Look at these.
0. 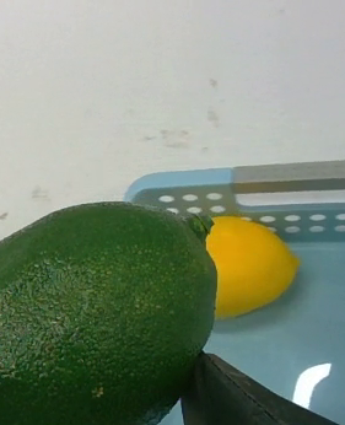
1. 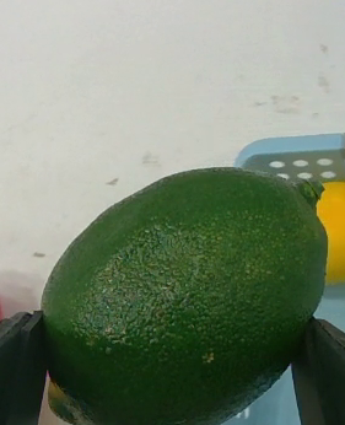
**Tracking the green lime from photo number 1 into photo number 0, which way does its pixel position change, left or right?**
left

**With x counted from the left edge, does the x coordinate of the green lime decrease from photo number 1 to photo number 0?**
yes

